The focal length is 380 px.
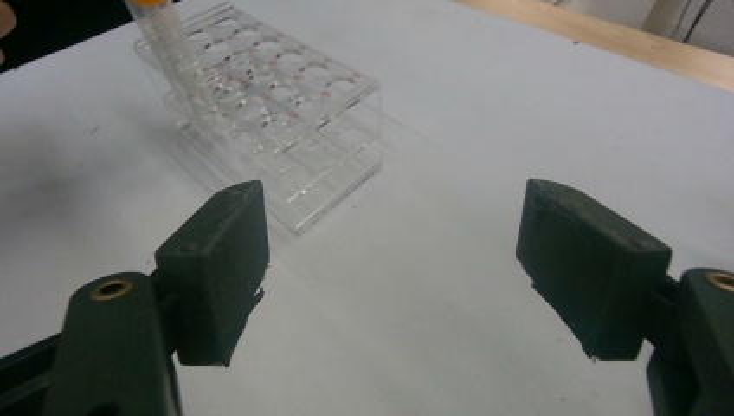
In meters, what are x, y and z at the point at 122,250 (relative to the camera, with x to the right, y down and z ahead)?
(-0.155, 0.027, 0.237)

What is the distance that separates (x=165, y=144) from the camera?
0.971ft

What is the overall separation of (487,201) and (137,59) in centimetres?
36.1

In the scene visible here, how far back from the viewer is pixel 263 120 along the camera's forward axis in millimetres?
203

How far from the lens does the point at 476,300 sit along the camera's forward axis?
0.209m

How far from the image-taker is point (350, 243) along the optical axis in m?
0.235

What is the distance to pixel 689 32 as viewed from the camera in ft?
3.901

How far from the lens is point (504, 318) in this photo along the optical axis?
0.203 meters

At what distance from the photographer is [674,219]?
0.773 ft

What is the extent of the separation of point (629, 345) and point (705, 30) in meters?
1.943

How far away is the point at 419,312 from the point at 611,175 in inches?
6.70

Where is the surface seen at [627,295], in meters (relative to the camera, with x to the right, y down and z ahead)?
(0.051, 0.017, 0.072)

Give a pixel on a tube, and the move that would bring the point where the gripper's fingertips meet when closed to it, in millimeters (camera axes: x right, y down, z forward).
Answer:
(163, 35), offset (-129, -108, 109)

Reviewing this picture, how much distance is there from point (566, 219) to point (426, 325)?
5.23 inches

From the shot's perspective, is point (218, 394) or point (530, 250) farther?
point (218, 394)

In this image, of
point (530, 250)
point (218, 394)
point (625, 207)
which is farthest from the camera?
point (625, 207)

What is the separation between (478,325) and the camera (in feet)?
0.658

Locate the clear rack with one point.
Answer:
(286, 104)

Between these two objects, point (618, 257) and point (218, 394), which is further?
point (218, 394)
